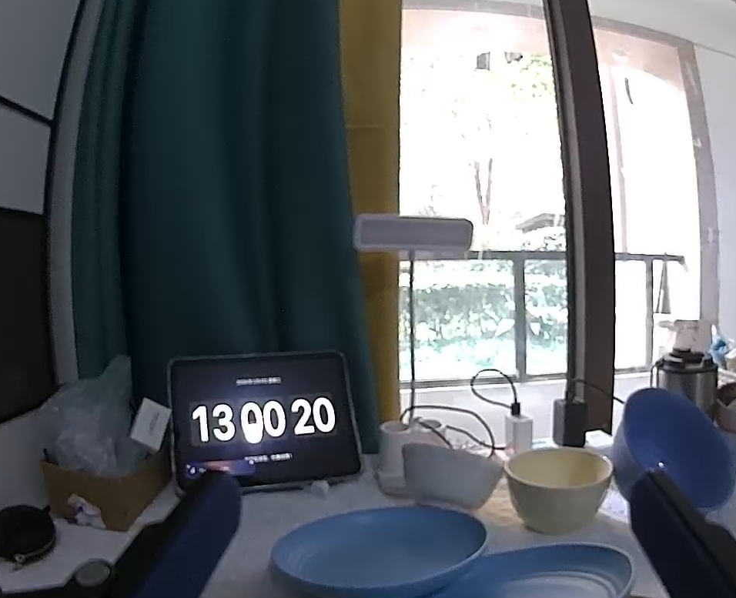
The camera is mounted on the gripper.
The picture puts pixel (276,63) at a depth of 0.6 m.
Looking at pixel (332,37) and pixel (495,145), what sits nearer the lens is pixel (332,37).
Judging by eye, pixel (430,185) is 2.1 m from the camera.
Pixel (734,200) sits 2.0 m from the camera.
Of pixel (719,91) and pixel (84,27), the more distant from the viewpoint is pixel (719,91).
